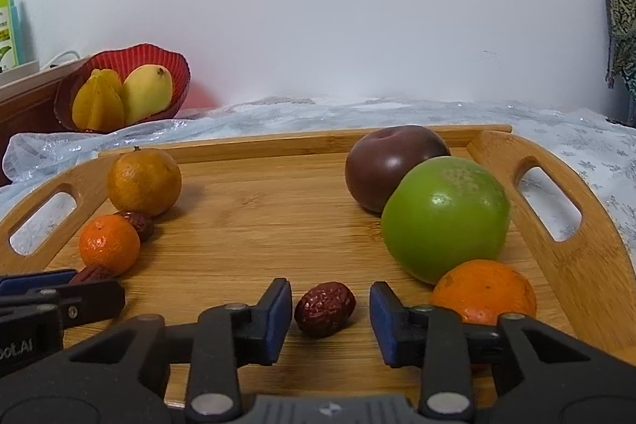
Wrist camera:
Sliding the red date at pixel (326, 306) over to the wooden tray at pixel (262, 208) would move it in the image in this vertical direction: up.
The green apple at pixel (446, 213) is the target; the vertical direction the red date needs to travel in the image is up.
the green apple is the destination; in depth from the camera, the wooden tray at pixel (262, 208) goes closer
toward the wooden tray at pixel (262, 208), the camera-relative depth direction for the red date: farther
In the frame, the red date relative to the green apple is on the left.
compared to the green apple, the wooden tray at pixel (262, 208) is more to the left in this shot.
